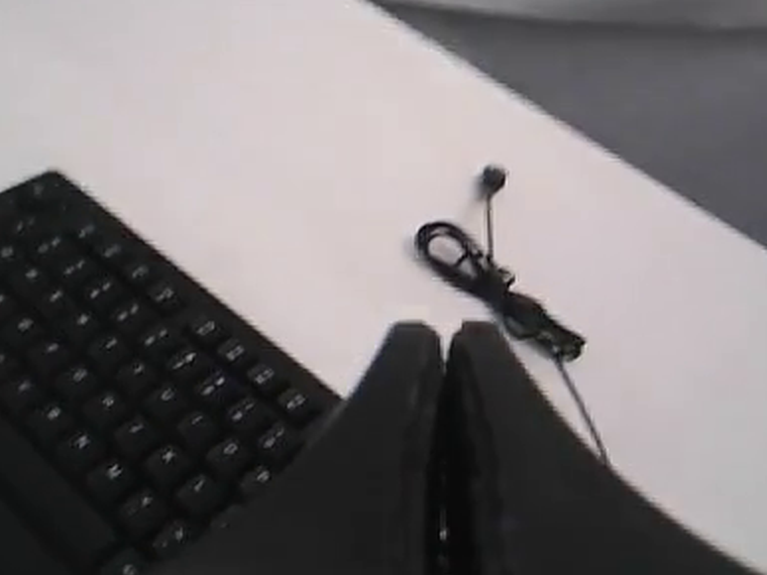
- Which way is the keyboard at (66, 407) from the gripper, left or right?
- left
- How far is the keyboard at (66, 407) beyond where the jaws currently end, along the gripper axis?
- about 9.6 in
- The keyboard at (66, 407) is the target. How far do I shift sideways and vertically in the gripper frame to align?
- left by 5.8 in and down by 6.3 in
